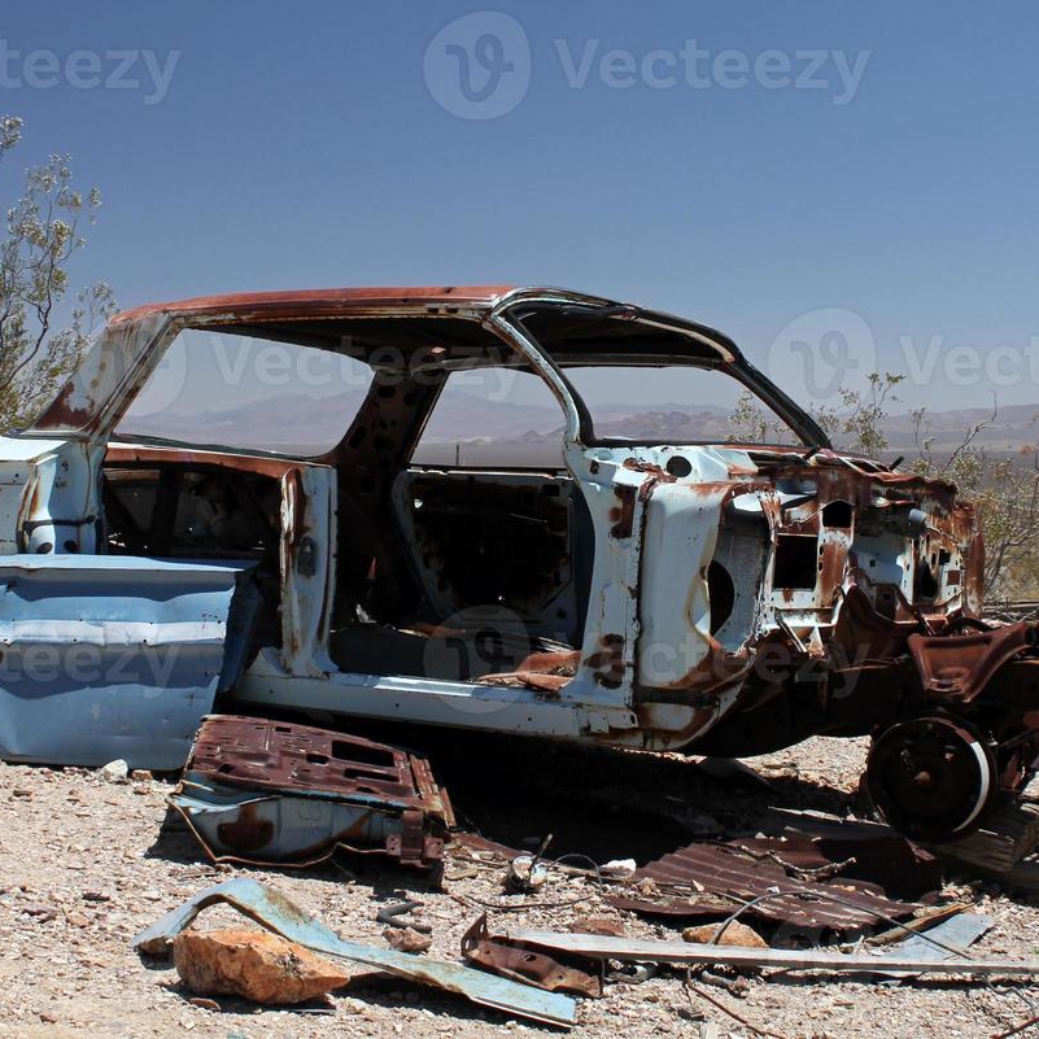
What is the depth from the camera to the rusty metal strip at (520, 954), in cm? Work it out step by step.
Edges: (464, 931), (600, 996)
Actual size parallel to the image plane: about 40.7 cm
Size in pixels = sqrt((600 - 464)^2 + (996 - 931)^2) = 151 px
Focal length: about 1380 px
Distance = focal length * actual size / size in pixels = 1380 * 40.7 / 151 = 372.0 cm
